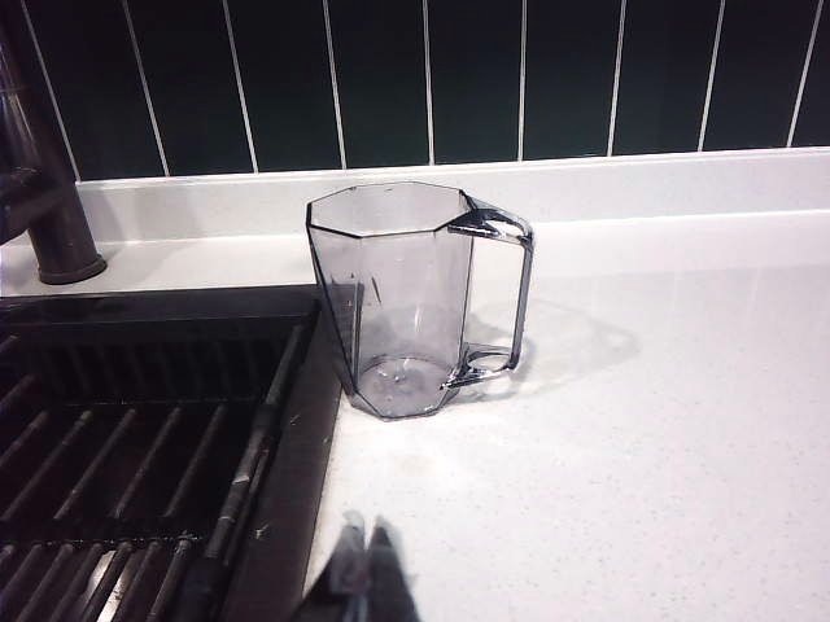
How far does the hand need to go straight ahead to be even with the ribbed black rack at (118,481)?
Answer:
18.5 centimetres
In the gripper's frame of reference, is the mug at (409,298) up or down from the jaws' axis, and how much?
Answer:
Down 5.2 centimetres
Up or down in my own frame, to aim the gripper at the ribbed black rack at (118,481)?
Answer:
Down
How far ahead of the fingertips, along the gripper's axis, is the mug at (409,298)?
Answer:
16.5 centimetres
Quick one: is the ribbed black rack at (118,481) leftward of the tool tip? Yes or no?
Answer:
Yes
